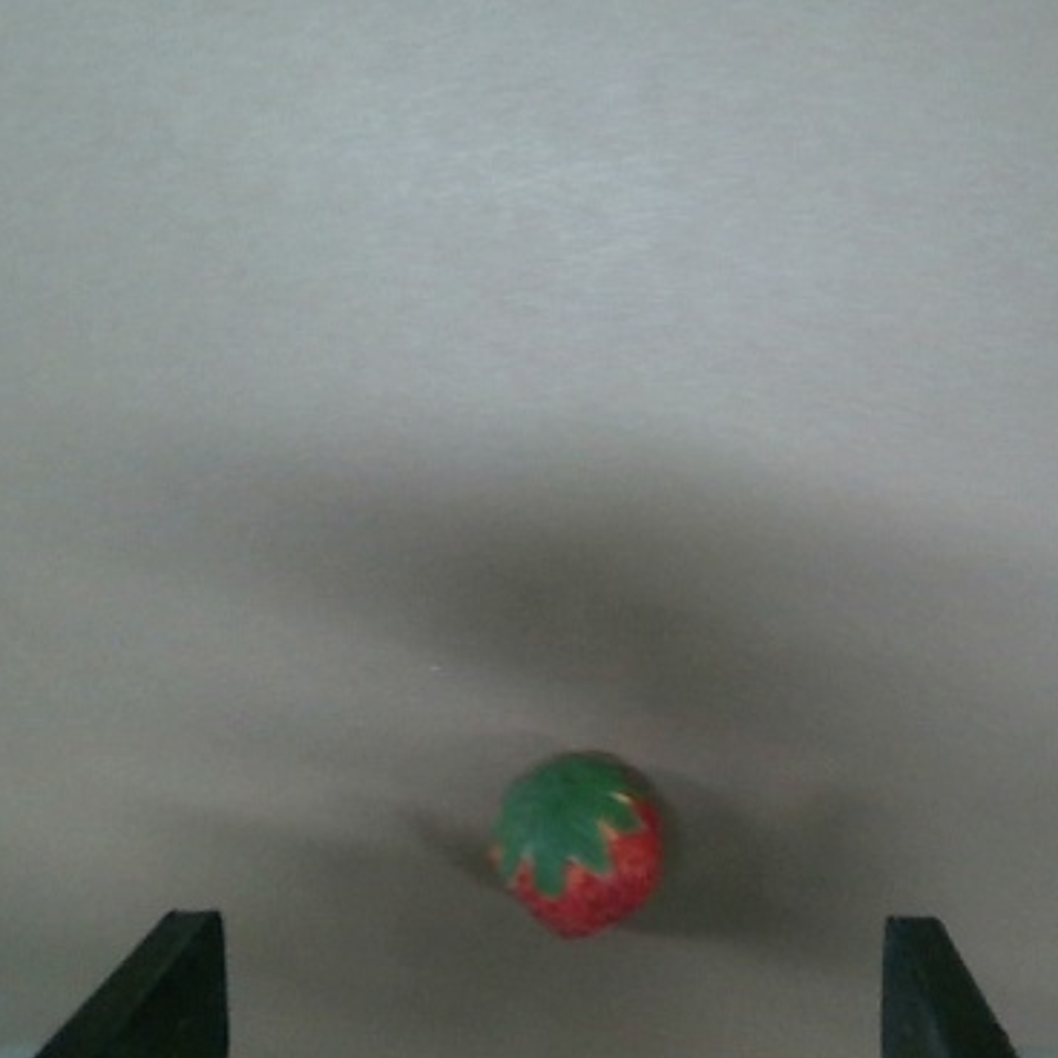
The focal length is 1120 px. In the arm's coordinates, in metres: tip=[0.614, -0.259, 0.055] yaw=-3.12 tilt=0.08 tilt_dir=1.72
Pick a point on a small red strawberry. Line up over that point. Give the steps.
Small red strawberry: pixel (576, 852)
Where the gripper would land: (568, 816)
Gap right in the picture ~ 0.001 m
Gap up in the picture ~ -0.006 m
Picture right, in the arm's axes = (cos(yaw), sin(yaw)) = (cos(-3.12), sin(-3.12)) = (-1.000, -0.022)
Picture up, in the arm's axes = (-sin(yaw), cos(yaw)) = (0.022, -1.000)
Move = gap right * picture right + gap up * picture up = 0.001 * (-1.000, -0.022) + (-0.006) * (0.022, -1.000) = (-0.001, 0.006) m
Target = tip + move = (0.614, -0.259) + (-0.001, 0.006) = (0.613, -0.253) m
Length of the move = sqrt((-0.001)**2 + 0.006**2) = 0.006 m
Lined up before moving (within 0.02 m)? 0.006 < 0.02, so yes
